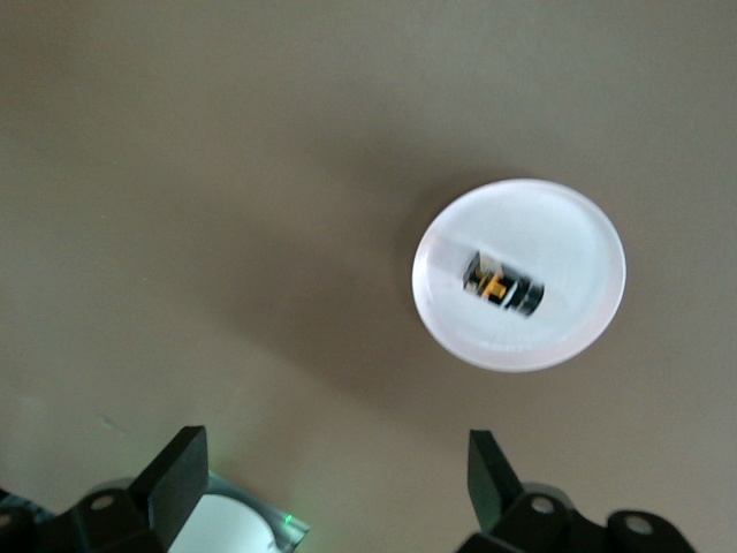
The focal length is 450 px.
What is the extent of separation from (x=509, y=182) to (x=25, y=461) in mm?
788

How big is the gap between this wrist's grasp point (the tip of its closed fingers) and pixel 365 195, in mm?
285

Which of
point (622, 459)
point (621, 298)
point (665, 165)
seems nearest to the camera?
point (665, 165)

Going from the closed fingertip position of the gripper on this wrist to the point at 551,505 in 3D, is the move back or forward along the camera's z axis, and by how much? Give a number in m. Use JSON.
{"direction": "back", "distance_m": 0.061}

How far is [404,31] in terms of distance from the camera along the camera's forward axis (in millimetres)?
357

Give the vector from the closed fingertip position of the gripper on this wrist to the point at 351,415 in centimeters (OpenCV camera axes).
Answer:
(-1.2, 9.8, 35.1)

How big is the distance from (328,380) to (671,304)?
34.8 cm

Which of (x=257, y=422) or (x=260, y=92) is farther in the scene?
(x=257, y=422)

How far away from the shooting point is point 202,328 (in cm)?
50.9

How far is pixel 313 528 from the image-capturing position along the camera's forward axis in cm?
60.1

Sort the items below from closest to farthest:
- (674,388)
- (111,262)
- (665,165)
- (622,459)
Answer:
(665,165)
(674,388)
(622,459)
(111,262)

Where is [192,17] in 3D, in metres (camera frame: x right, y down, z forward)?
(-0.155, -0.226, 0.384)

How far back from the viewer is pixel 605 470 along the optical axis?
0.48 meters

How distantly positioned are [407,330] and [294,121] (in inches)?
9.03

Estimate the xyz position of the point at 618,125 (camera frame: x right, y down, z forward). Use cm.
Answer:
(19.8, -12.3, 35.3)

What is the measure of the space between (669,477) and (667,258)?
24.7 centimetres

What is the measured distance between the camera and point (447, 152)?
38.6cm

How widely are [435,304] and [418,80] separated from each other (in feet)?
0.67

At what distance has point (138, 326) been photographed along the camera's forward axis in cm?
52.7

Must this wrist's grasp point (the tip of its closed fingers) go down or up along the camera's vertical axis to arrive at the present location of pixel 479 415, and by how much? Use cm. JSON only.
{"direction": "down", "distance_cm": 8.8}

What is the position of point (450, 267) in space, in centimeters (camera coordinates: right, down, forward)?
(7.4, -1.0, 41.9)

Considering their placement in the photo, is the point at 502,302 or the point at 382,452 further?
the point at 382,452

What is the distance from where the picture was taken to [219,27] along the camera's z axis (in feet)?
1.25

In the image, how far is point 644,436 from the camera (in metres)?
0.45

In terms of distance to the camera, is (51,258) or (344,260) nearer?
(344,260)

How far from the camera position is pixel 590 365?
0.43 m

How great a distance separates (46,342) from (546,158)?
62.4cm
